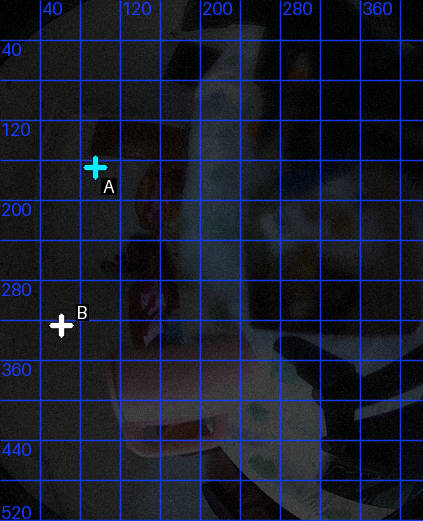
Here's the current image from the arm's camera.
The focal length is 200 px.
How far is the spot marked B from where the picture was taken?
93.6 inches
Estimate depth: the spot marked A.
125.1 inches
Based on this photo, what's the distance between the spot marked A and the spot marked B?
123.9 inches
